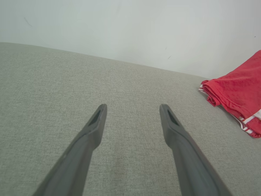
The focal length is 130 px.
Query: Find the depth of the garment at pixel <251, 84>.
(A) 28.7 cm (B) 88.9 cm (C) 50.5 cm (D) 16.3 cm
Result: A
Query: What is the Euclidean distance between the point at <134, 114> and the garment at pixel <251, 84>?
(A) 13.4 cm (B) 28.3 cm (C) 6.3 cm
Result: B
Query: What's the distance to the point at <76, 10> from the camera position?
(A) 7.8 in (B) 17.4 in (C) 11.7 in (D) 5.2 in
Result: B
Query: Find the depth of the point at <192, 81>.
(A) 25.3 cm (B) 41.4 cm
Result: B
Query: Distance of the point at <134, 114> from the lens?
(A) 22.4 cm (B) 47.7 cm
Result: A
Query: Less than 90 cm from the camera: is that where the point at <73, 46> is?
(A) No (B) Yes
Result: B
